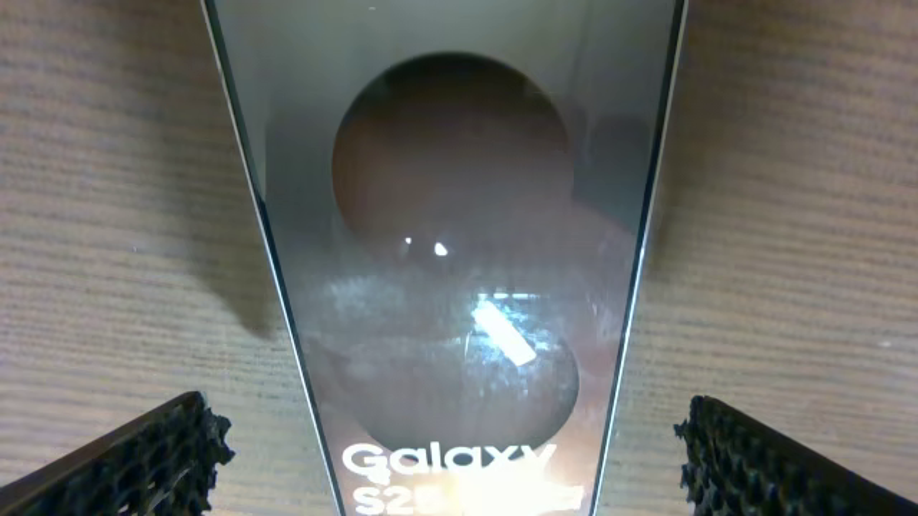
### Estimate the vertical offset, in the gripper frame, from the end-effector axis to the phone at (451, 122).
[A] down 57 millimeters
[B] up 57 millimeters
B

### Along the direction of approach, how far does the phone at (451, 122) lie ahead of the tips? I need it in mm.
19 millimeters

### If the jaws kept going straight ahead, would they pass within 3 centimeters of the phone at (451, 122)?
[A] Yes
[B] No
B

